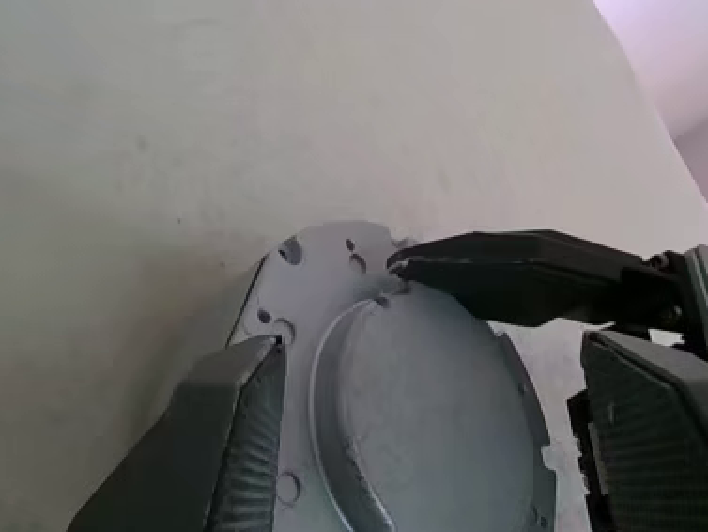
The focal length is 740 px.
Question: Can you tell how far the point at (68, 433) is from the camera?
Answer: approximately 5.2 in

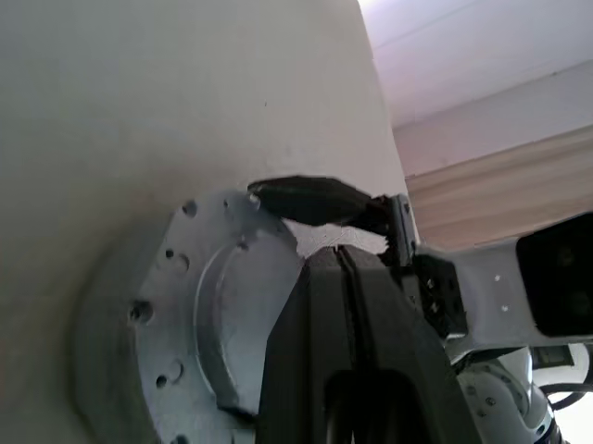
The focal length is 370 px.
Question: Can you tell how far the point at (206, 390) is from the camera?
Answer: approximately 4.2 in

